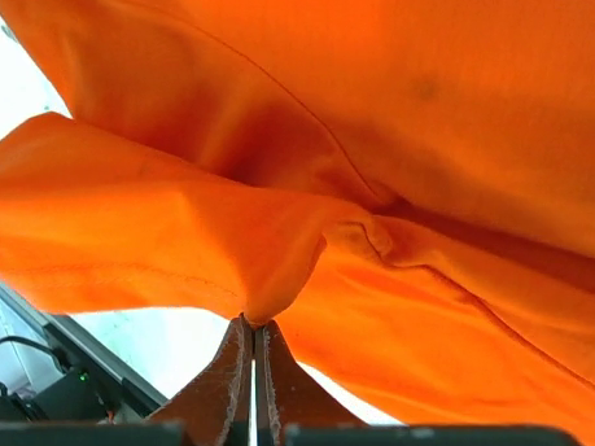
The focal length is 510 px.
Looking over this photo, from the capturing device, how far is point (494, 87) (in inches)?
5.39

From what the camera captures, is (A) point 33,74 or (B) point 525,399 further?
(A) point 33,74

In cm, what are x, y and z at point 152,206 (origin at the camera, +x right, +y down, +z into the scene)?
(-4.4, -0.5, 15.2)

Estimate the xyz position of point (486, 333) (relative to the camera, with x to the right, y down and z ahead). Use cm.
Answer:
(6.3, 3.7, 17.1)

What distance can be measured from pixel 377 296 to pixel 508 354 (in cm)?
4.8

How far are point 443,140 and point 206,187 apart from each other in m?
0.070

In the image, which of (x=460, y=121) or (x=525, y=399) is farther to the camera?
(x=525, y=399)

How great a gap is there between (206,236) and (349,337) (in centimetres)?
9.8

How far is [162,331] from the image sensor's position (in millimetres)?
363

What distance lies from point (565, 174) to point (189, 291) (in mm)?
113

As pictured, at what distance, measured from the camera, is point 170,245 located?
15.7 centimetres

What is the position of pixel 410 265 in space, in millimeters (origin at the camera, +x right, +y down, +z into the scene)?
(37, 14, 172)

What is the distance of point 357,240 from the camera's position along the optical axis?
172 millimetres

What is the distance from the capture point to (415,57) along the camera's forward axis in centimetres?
14.7

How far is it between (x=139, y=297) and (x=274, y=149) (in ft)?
0.241

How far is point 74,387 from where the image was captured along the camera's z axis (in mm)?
490

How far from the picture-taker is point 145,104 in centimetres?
23.2

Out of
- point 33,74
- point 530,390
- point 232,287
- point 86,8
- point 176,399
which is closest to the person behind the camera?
point 176,399

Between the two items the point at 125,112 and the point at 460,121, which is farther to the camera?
the point at 125,112

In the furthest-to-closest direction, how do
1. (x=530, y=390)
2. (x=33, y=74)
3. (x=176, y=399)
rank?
1. (x=33, y=74)
2. (x=530, y=390)
3. (x=176, y=399)

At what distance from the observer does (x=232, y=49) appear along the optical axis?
0.184 metres

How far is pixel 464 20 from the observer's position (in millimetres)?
135

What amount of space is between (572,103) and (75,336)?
511mm
